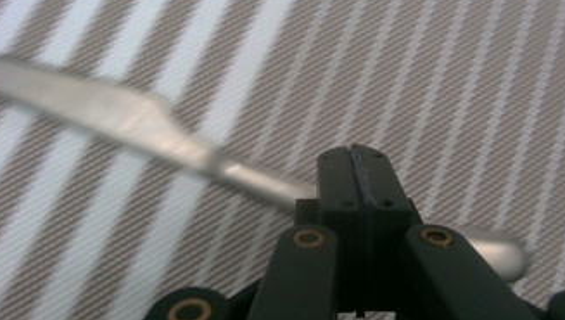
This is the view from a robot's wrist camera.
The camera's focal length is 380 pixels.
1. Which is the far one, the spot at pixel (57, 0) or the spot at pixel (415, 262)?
The spot at pixel (57, 0).
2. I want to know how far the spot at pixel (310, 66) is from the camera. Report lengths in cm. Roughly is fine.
14 centimeters.
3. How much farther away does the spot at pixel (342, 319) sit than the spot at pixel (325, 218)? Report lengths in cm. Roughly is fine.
5 centimeters.
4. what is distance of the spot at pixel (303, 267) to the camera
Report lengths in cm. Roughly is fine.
6 centimeters.
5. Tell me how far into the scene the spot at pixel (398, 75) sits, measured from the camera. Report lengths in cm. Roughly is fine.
14 centimeters.
